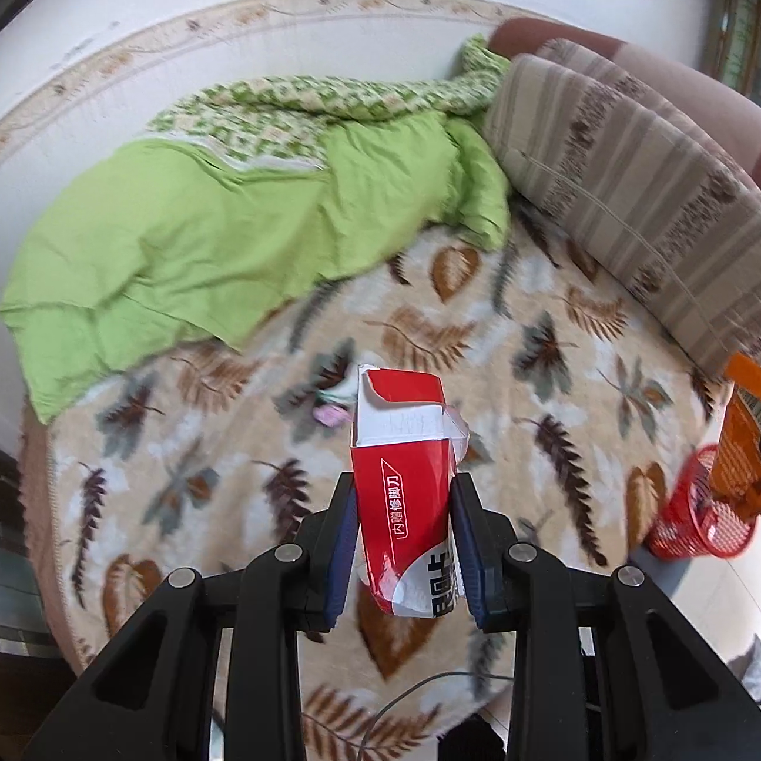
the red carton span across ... 29 millimetres.
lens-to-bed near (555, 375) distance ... 543 millimetres.
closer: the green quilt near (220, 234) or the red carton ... The red carton.
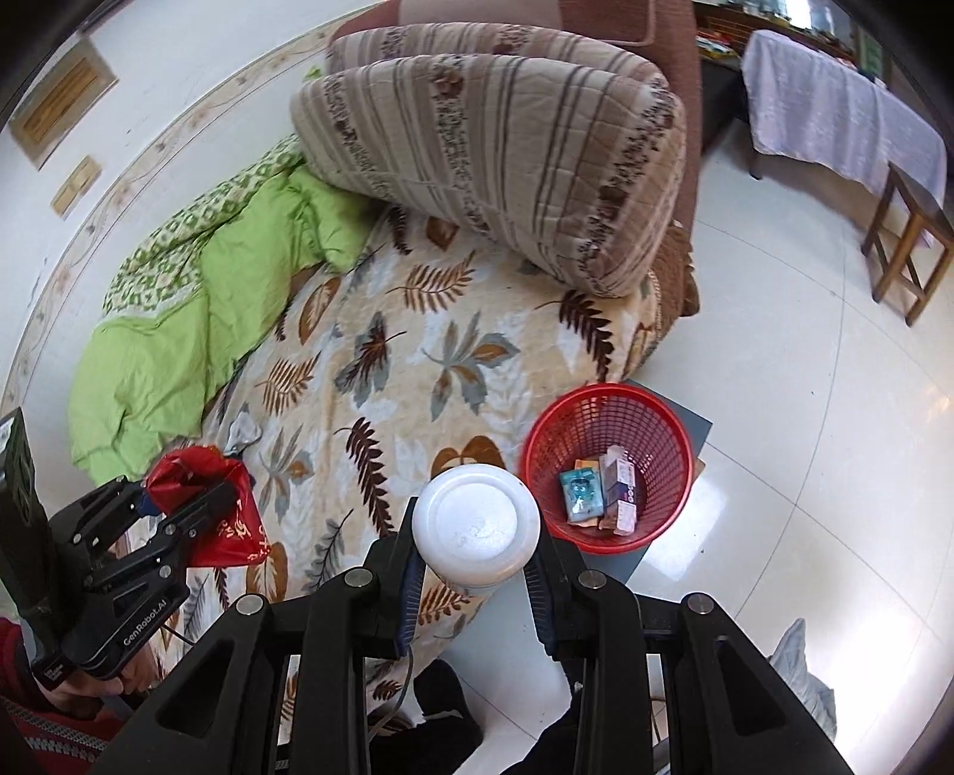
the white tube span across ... 30 millimetres.
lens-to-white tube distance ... 80 millimetres.
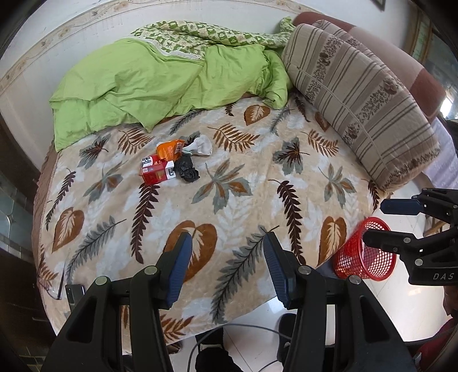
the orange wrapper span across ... 70 millimetres.
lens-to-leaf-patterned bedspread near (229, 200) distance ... 440 millimetres.
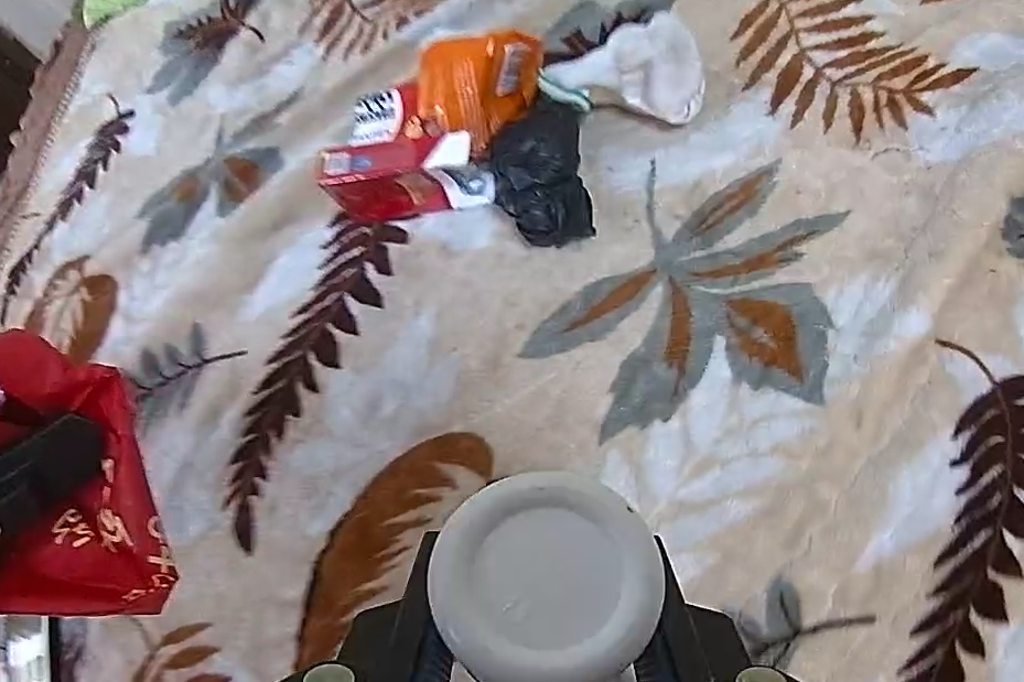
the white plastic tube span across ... 30 millimetres.
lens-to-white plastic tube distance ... 81 millimetres.
